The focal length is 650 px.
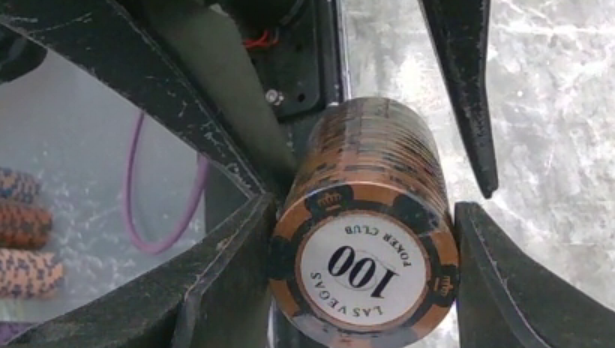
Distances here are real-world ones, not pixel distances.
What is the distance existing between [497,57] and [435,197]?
30.2cm

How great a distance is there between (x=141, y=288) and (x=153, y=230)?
0.442 meters

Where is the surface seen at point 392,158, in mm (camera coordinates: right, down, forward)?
(19, -4, 143)

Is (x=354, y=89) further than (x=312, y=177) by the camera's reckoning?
Yes

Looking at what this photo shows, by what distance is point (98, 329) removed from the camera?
8.0cm

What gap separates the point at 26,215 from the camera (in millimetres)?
576

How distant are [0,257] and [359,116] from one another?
1.478 feet

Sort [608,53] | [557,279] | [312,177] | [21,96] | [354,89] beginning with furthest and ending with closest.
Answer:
[21,96] → [354,89] → [608,53] → [312,177] → [557,279]

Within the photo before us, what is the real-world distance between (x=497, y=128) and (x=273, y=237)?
0.295 meters

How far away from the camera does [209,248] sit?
0.373 ft

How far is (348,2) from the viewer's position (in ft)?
1.582

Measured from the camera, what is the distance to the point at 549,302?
3.33 inches

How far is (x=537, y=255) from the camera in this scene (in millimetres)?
370

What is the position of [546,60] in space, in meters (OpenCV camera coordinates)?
(0.151, -0.071, 0.391)

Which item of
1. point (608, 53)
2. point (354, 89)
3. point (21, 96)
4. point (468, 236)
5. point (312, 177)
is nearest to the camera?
point (468, 236)

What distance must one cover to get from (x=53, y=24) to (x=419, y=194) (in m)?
0.077

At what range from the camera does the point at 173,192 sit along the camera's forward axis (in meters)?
0.526

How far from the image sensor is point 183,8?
158 millimetres

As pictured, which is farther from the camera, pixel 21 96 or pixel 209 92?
pixel 21 96

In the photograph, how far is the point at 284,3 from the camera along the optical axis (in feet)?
1.573

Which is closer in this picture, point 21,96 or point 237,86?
point 237,86

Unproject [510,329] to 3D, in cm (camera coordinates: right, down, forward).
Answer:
(2.5, 1.9, 7.8)

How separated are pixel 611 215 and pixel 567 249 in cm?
3.2
